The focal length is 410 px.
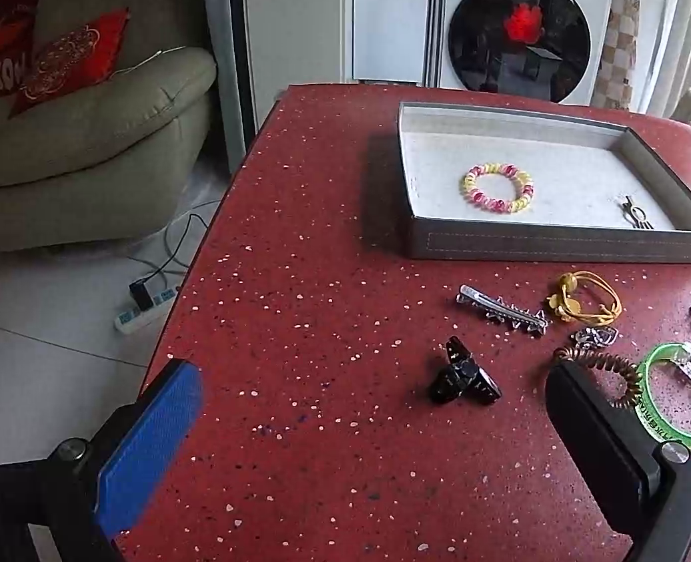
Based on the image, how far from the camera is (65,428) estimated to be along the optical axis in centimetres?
74.6

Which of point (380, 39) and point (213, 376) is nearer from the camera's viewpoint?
point (213, 376)

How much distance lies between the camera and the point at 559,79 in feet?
3.77

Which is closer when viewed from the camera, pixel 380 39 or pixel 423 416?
pixel 423 416

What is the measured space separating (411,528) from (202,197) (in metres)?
1.30

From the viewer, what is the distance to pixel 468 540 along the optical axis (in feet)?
0.52

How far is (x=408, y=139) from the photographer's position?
0.42 metres

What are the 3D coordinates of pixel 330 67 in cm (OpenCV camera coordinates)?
(-4.6, -56.3, 98.5)

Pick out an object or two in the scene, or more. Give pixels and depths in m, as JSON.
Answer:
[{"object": "black clip", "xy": [462, 379], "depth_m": 0.202}]

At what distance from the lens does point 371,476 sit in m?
0.19

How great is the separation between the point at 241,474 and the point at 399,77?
4.493ft

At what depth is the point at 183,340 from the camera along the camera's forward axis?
0.25 metres

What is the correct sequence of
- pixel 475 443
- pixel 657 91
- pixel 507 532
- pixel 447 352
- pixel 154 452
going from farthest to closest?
1. pixel 657 91
2. pixel 447 352
3. pixel 475 443
4. pixel 507 532
5. pixel 154 452

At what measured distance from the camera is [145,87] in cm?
77.5

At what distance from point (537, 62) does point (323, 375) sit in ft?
4.43

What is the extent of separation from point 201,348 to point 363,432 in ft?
0.37

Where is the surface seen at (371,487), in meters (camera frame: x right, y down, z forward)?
(0.011, 0.101, 0.183)

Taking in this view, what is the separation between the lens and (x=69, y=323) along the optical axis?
947mm
